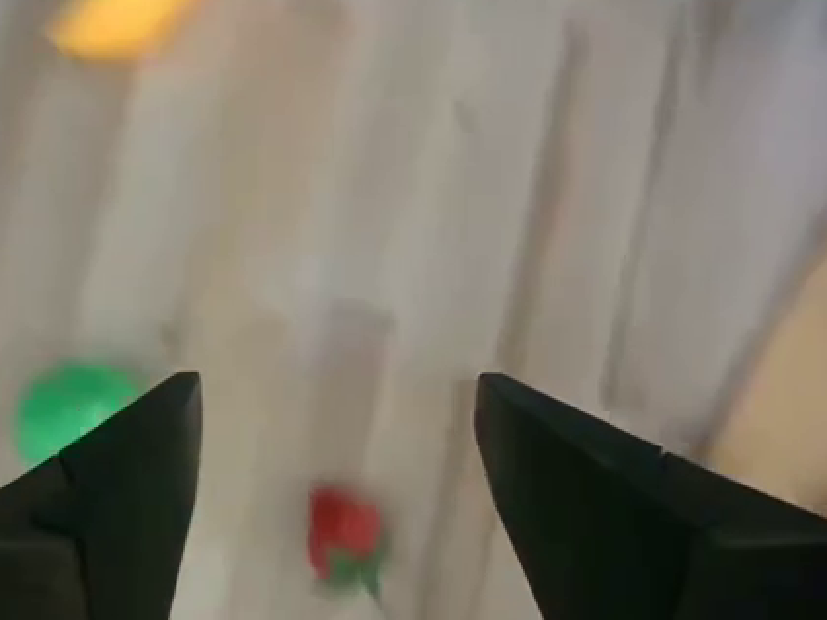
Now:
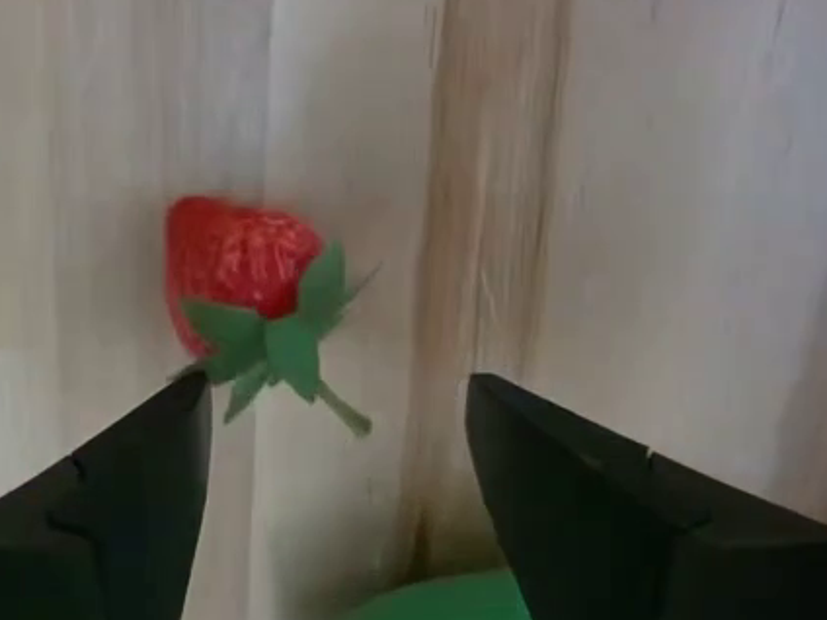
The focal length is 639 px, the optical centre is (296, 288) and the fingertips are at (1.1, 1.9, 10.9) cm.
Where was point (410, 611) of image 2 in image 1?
out of view
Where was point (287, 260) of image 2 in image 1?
[370, 532]
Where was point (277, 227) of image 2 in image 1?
[368, 518]
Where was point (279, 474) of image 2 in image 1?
out of view
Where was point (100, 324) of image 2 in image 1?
[264, 541]
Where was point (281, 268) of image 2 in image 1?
[368, 538]
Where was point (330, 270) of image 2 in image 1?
[387, 538]
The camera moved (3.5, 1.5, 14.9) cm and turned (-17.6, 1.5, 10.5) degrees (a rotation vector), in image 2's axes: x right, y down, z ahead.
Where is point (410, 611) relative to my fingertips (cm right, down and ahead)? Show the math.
Same point in image 1: out of view, so can't triangulate
Depth ≈ 13.0 cm
Right of the camera = (x - centre x) * depth / focal length = (410 - 296) * 13.0 / 639 = 2.3 cm
Down from the camera = (y - centre y) * depth / focal length = (611 - 288) * 13.0 / 639 = 6.6 cm
Offset = (right, down, depth) - fingertips = (2.3, 6.6, 13.0) - (1.1, 1.9, 10.9) = (1.2, 4.7, 2.1) cm
Would the fingertips close on that exact spot? no
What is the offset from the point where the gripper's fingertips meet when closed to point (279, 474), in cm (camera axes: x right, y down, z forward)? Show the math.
Same point in image 1: out of view, so can't triangulate
Depth ≈ 14.4 cm
Right of the camera = (x - centre x) * depth / focal length = (279 - 296) * 14.4 / 639 = -0.4 cm
Down from the camera = (y - centre y) * depth / focal length = (474 - 288) * 14.4 / 639 = 4.2 cm
Offset = (right, down, depth) - fingertips = (-0.4, 4.2, 14.4) - (1.1, 1.9, 10.9) = (-1.5, 2.3, 3.5) cm
Would the fingertips close on that exact spot? no
